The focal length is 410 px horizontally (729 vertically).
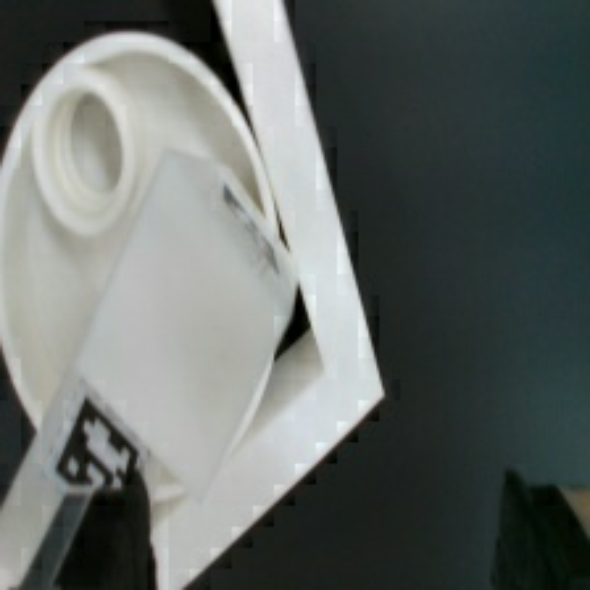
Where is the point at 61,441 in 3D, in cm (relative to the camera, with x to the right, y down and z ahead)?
(-7.0, 2.5, 12.4)

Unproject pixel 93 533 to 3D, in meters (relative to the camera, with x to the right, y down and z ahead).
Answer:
(-0.034, 0.023, 0.069)

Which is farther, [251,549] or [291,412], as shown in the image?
[251,549]

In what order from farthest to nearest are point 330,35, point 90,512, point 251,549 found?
1. point 251,549
2. point 330,35
3. point 90,512

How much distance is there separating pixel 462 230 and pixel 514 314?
41 mm

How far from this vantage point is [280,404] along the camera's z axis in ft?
0.57

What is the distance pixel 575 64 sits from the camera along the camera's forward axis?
198 mm

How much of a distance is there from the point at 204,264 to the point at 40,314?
10.9 cm

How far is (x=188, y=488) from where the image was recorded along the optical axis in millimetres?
101

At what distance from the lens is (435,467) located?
0.22 metres

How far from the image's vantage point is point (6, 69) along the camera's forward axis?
16.0 centimetres

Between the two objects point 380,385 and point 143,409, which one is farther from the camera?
point 380,385

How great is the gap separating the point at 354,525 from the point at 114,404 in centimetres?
15.3

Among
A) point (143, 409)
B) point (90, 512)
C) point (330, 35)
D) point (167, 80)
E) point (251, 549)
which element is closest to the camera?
point (90, 512)

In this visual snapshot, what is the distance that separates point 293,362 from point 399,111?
0.08 m

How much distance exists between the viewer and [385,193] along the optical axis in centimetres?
19.3

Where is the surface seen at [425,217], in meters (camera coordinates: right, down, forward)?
(0.060, -0.020, 0.198)

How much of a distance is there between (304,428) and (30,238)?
4.50 inches

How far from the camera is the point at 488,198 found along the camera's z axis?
0.661 feet

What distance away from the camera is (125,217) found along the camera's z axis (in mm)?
167

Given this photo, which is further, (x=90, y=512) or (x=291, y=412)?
(x=291, y=412)

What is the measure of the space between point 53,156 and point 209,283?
0.301 ft

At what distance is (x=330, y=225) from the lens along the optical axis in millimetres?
160
